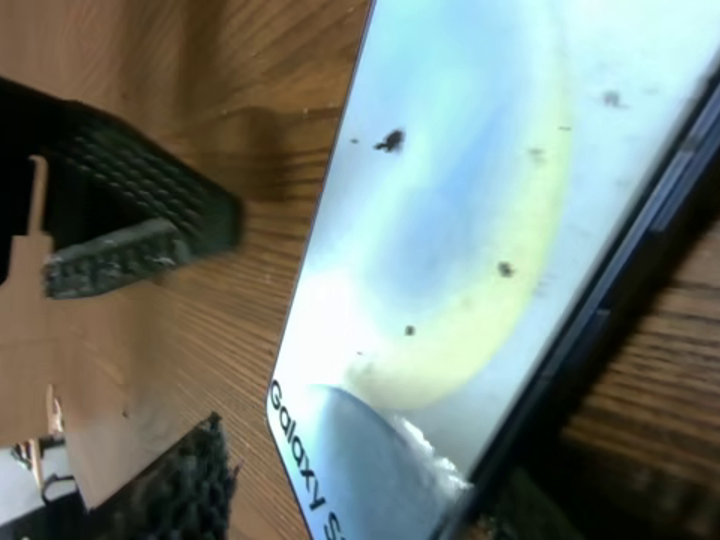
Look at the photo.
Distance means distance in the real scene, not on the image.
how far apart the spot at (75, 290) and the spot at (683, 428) About 16.7 centimetres.
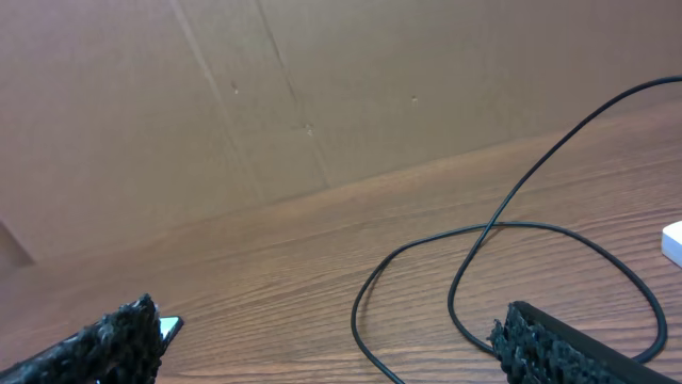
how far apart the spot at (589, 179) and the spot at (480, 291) About 22.2 centimetres.
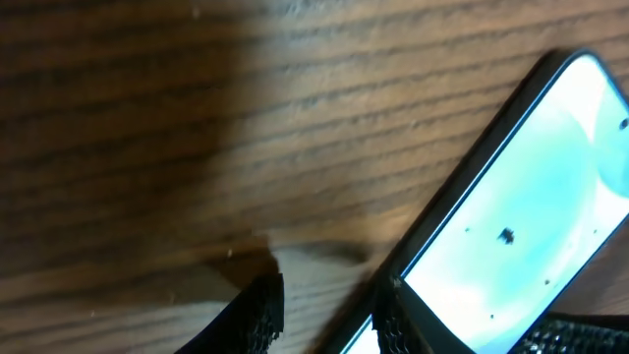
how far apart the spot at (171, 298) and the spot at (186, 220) About 2.4 centimetres.
